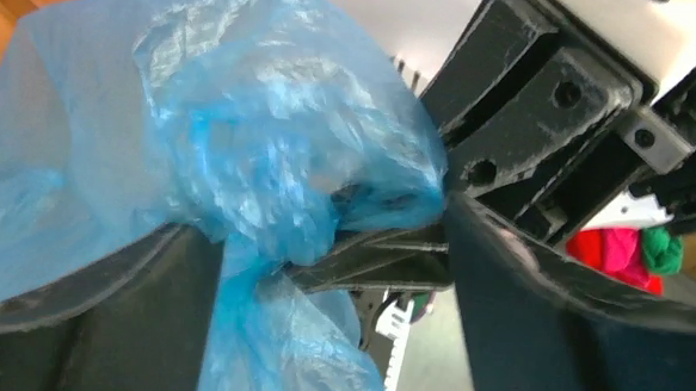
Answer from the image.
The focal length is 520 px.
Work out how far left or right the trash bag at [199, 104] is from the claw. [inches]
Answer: left: 1.2 in
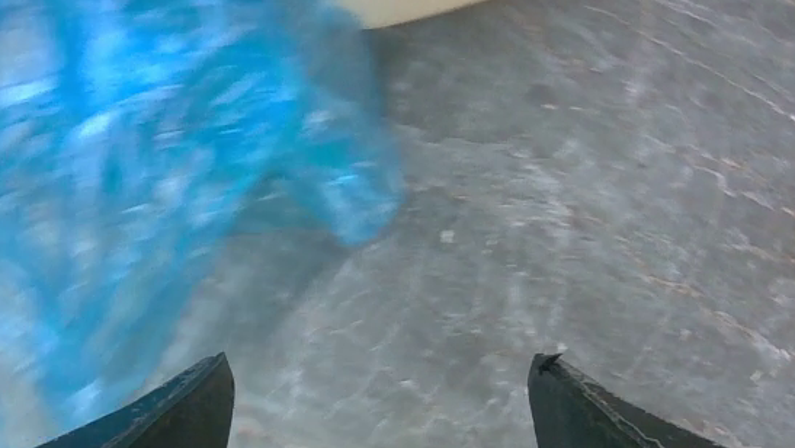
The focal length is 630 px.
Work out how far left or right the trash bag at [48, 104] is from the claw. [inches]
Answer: left: 3.6 in
